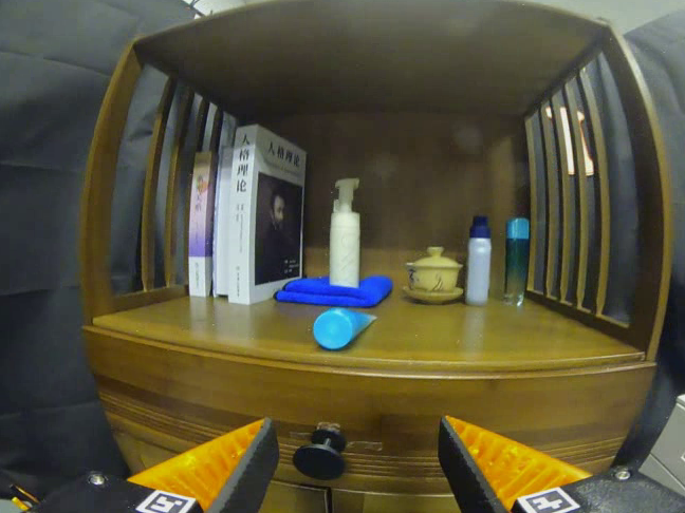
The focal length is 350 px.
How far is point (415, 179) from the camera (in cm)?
56.9
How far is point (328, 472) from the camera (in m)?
0.21
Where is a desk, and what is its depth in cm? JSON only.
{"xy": [517, 333], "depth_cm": 30.9}
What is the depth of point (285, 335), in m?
0.30
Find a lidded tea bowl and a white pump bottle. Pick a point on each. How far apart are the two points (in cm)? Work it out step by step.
Lidded tea bowl: pixel (433, 274), depth ~ 45.7 cm
White pump bottle: pixel (345, 232), depth ~ 49.1 cm
Gap across the image ~ 13.9 cm
Depth gap = 49.1 - 45.7 = 3.4 cm
Total distance = sqrt(gap across the image**2 + depth gap**2) = sqrt(13.9**2 + 3.4**2) = 14.3 cm
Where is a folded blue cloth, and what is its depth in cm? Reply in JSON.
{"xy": [335, 290], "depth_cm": 44.9}
